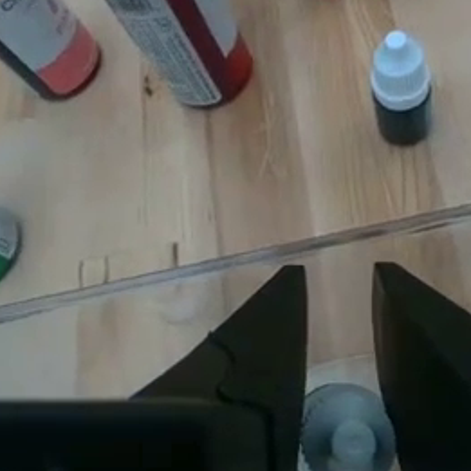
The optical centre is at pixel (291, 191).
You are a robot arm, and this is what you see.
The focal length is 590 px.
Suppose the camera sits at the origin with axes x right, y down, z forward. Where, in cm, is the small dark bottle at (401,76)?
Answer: [3.2, -3.4, 17.2]
